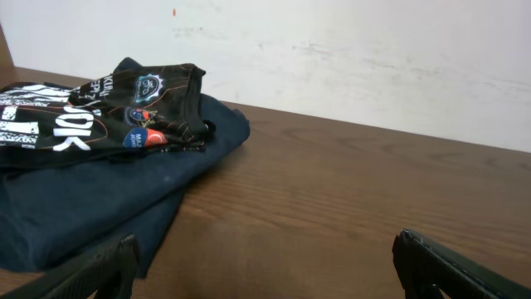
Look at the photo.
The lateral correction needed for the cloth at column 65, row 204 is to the left.
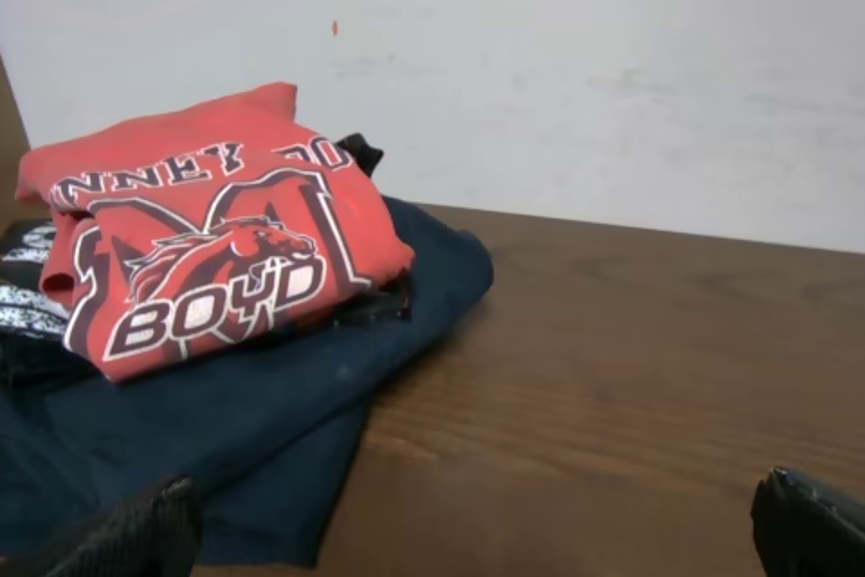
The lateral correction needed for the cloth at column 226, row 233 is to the left.
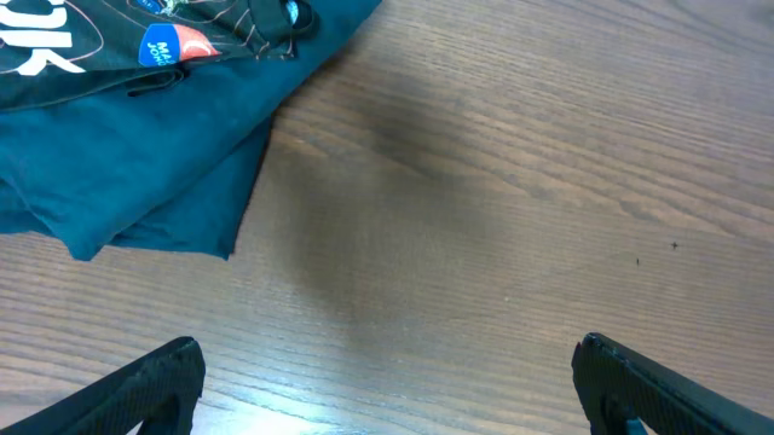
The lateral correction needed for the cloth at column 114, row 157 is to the left.
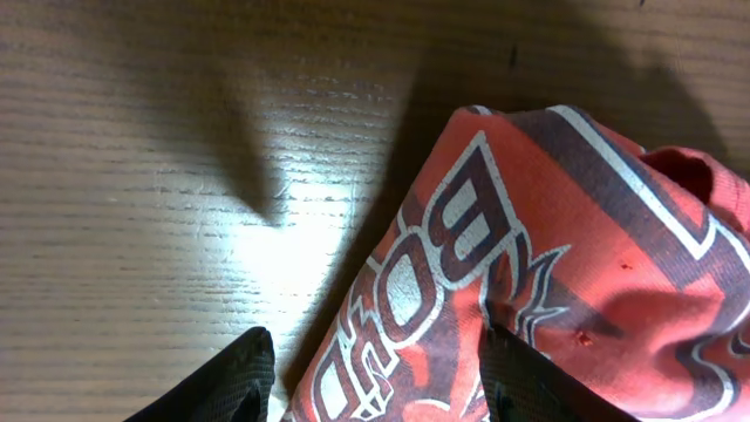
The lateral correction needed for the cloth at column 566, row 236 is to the right.
